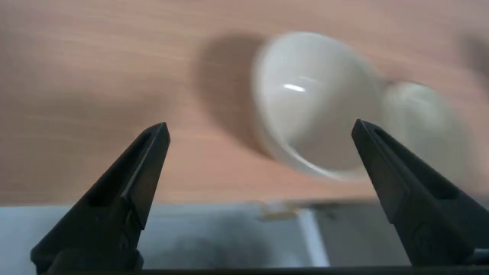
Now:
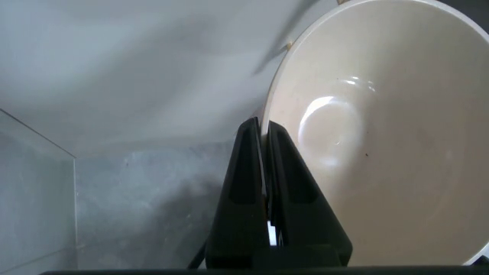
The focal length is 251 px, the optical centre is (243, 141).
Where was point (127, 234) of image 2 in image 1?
out of view
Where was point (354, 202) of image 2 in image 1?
out of view
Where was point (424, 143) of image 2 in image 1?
out of view
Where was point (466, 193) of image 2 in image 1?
out of view
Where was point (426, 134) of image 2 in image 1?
out of view
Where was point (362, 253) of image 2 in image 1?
out of view
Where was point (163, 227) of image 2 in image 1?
out of view
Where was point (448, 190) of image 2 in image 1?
out of view
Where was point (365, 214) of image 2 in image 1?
out of view
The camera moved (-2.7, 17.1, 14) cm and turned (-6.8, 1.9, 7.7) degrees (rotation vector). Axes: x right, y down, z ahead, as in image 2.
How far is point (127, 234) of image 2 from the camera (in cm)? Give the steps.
Same point in image 1: out of view, so can't triangulate
Estimated depth ≈ 67.1 cm
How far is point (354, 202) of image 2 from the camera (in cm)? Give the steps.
Same point in image 1: out of view, so can't triangulate
Estimated depth ≈ 16.3 cm
